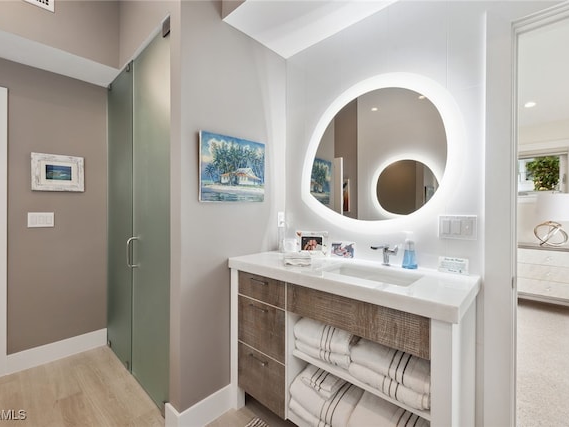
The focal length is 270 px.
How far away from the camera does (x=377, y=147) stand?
1.78 meters

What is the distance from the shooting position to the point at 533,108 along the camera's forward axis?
9.52 ft

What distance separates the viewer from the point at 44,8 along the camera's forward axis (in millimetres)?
1828

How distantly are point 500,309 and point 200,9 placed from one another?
7.28 ft

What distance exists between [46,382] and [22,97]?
2.20m

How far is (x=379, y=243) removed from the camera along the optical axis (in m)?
1.66

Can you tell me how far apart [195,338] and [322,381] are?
2.45 feet

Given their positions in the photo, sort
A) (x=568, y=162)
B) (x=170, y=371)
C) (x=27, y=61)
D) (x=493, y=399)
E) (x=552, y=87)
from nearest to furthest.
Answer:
(x=493, y=399)
(x=170, y=371)
(x=27, y=61)
(x=552, y=87)
(x=568, y=162)

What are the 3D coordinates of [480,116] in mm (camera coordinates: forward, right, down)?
(1333, 951, -472)

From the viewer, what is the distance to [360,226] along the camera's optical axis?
177 centimetres

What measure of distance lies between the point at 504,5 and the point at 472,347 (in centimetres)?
158

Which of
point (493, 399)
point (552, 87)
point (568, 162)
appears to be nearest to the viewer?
point (493, 399)

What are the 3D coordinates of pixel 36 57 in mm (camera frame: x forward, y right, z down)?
(1992, -1895, -1191)

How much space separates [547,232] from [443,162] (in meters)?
2.89

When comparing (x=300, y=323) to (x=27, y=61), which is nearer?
(x=300, y=323)

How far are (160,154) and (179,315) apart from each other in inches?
38.9

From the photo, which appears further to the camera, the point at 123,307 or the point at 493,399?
the point at 123,307

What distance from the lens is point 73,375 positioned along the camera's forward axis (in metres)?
2.02

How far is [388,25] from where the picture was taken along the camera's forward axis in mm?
1634

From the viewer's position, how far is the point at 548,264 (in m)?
3.14

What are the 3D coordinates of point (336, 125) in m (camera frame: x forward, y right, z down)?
(1.91, 0.36, -0.62)

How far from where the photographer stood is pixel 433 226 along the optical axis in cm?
148

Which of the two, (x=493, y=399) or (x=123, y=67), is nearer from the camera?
(x=493, y=399)
